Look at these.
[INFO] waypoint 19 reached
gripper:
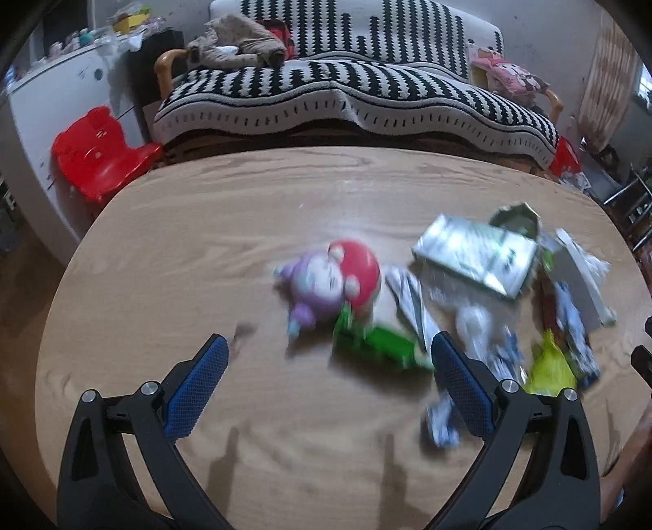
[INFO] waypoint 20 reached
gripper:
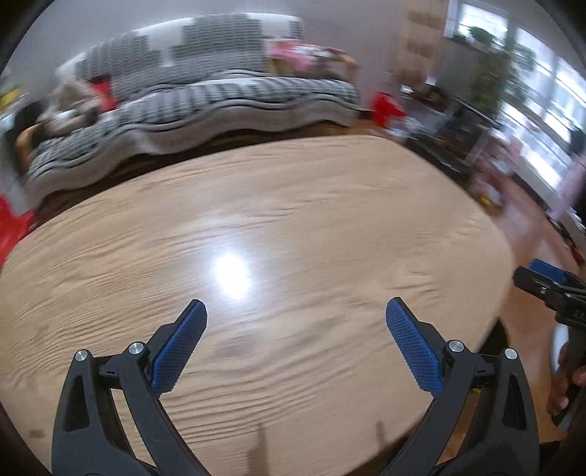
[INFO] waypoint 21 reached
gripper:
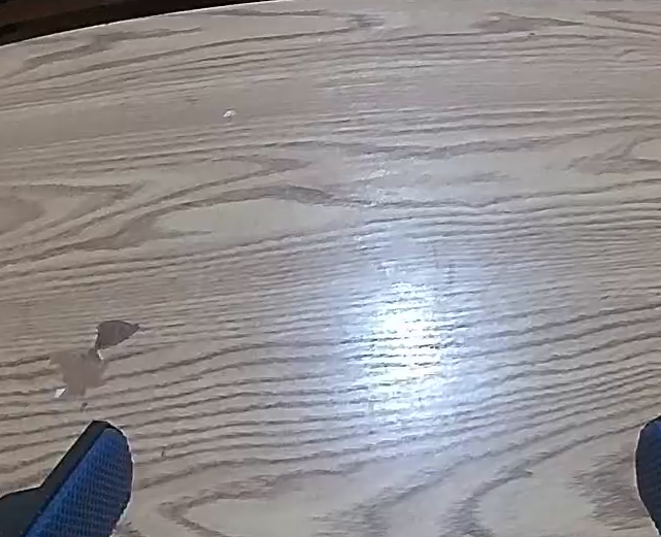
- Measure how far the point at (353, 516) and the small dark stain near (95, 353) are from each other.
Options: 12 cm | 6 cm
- 12 cm
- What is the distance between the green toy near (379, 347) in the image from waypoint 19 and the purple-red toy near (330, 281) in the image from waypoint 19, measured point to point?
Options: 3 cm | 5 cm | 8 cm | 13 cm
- 5 cm
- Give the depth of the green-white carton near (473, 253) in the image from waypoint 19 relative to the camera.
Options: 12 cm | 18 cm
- 18 cm
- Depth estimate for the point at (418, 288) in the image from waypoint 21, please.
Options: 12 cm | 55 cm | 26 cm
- 26 cm
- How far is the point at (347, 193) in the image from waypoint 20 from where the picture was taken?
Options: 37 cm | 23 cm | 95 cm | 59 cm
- 37 cm
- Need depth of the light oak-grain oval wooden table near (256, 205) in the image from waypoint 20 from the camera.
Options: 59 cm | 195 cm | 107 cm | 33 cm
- 33 cm
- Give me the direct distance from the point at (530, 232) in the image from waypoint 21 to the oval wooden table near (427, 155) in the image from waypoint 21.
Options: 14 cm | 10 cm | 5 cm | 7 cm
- 7 cm
